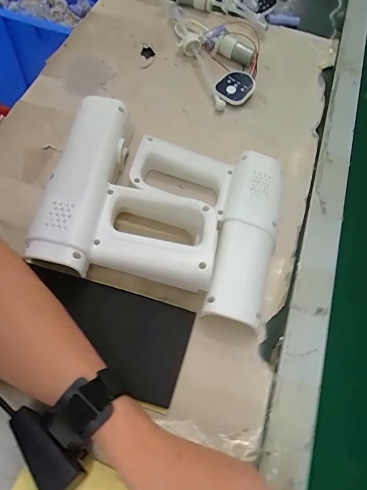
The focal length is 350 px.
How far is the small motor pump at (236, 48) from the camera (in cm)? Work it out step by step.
Edge pixels: (216, 41), (253, 58)
True size ≈ 6.2 cm
Size in the image = √((253 − 216)² + (58 − 41)²) = 41 px
Depth = focal length × true size / size in the image = 350 × 6.2 / 41 = 52.9 cm
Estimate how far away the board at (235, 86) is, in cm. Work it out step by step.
Edge pixels: (249, 74), (223, 100)
True size ≈ 5.3 cm
Size in the image = √((249 − 223)² + (100 − 74)²) = 37 px
Depth = focal length × true size / size in the image = 350 × 5.3 / 37 = 50.1 cm
